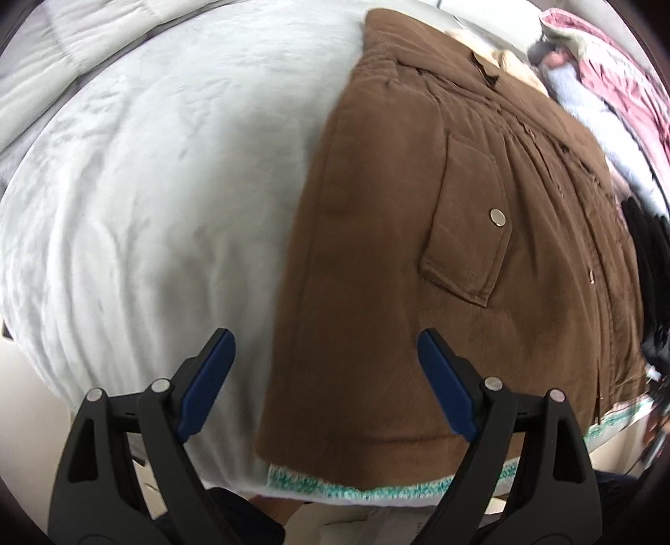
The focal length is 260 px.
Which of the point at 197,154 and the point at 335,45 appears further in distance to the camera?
the point at 335,45

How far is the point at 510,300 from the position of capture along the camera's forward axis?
0.428 ft

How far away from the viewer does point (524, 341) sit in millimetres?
120

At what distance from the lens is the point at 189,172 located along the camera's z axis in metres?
0.155

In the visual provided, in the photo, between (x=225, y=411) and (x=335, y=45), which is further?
(x=335, y=45)

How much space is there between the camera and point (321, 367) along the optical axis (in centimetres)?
10.8

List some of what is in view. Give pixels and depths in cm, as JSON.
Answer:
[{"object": "light grey blanket", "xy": [146, 188], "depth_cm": 14.7}, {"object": "large brown corduroy coat", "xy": [398, 234], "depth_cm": 13.5}]

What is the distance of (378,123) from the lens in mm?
161

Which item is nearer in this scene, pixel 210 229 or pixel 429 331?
pixel 429 331

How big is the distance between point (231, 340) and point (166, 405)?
0.151 feet

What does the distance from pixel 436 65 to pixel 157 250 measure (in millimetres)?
348

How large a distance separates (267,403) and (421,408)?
73 mm

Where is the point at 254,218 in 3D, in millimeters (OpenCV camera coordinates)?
(-42, -29, 148)

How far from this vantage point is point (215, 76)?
0.657 feet

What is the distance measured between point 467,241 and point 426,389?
9.0cm

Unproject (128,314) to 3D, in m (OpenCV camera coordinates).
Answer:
(-0.115, 0.028, 0.116)

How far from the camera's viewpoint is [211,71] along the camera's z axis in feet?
0.668

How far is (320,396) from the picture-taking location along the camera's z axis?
10.4 cm
